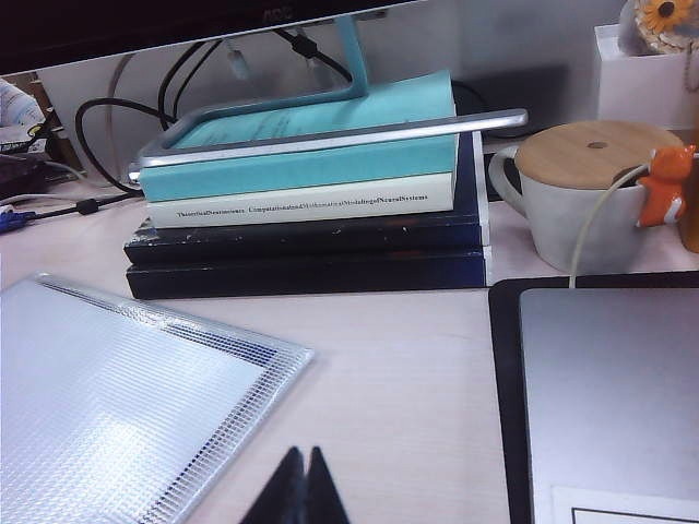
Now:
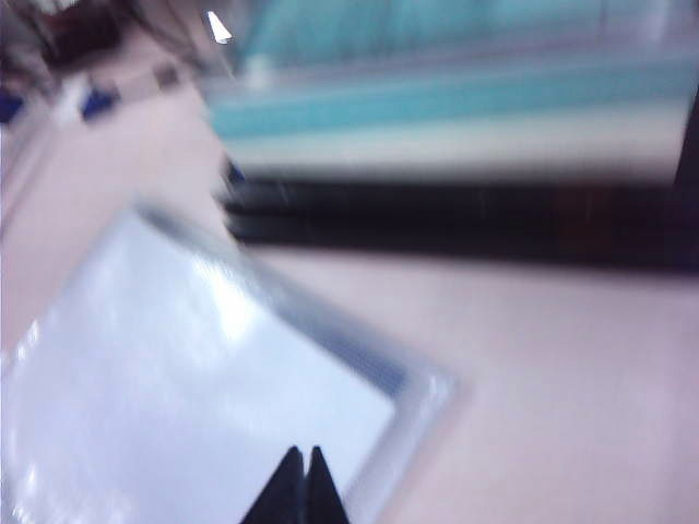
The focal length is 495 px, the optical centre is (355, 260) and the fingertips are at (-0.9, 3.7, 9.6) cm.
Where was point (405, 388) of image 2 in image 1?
[274, 360]
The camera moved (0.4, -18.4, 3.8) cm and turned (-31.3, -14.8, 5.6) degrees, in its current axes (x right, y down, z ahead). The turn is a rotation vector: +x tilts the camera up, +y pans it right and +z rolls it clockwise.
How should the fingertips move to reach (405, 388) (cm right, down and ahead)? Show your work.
Same point in image 1: (274, 360)
Lens distortion: small
With the camera's turn undone = (274, 360) rotated by (31.3, 14.8, -5.6) degrees = (402, 81)
Disparity in y = 81 - 388 = -307 px
Pixels from centre = 81 - 260 = -179 px
Depth = (focal length × move down - pixels from centre × move ahead) / disparity = (495 × (-18.4) - (-179) × 3.8) / (-307) = (-9108 - (-680.2)) / (-307) = -8427.8 / (-307) = 27.5 cm
Right of the camera = (x - centre x) × depth / focal length = (405 - 355) × 27.5 / 495 = 2.8 cm
Down from the camera = (y - centre y) × depth / focal length = (388 - 260) × 27.5 / 495 = 7.1 cm
Offset = (right, down, depth) - fingertips = (2.8, 7.1, 27.5) - (-0.9, 3.7, 9.6) = (3.7, 3.4, 17.9) cm
Would closing now pinch that exact spot? no
